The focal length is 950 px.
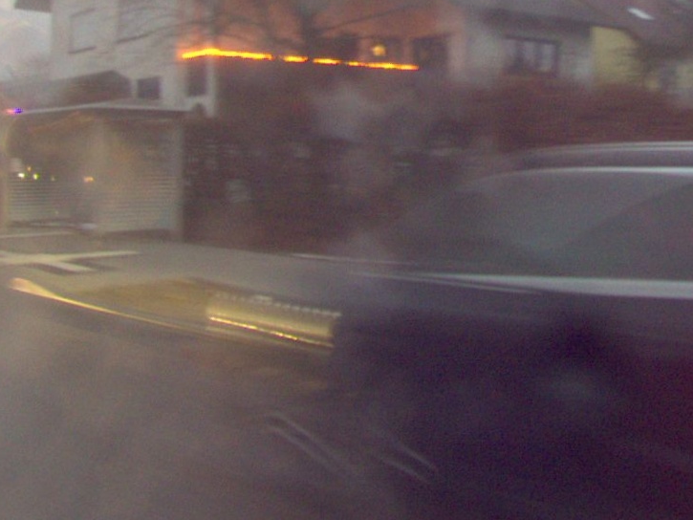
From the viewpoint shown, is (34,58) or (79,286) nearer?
(79,286)

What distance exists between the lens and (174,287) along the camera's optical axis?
38.5 ft

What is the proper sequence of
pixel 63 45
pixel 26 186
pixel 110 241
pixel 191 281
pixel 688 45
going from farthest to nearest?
pixel 63 45, pixel 688 45, pixel 26 186, pixel 110 241, pixel 191 281

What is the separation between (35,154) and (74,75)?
8387 millimetres

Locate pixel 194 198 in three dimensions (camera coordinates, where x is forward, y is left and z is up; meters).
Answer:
(20.85, 3.22, 1.32)

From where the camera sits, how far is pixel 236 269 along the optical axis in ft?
43.4

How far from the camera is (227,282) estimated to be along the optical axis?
12.0 metres

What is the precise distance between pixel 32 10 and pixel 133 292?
95.0ft

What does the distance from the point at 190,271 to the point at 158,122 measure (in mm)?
8238

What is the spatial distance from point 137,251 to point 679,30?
1723cm

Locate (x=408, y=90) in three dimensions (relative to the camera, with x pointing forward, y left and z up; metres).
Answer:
(15.66, -1.06, 2.74)

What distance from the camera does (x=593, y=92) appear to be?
15.7 metres

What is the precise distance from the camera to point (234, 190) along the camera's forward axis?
61.6 feet

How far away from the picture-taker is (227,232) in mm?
18442

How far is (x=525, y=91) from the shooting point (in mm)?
14268

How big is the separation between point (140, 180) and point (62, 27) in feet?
63.3

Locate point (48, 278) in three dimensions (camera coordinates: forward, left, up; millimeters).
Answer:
(12575, 3751, -195)

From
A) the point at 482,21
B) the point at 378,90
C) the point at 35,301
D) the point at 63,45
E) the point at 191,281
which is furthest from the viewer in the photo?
the point at 63,45

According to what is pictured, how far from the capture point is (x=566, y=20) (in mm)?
32133

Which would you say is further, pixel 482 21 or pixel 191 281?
pixel 482 21

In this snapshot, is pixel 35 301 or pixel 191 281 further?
pixel 191 281

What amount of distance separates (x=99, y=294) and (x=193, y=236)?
721cm

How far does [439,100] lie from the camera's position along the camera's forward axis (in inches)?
587
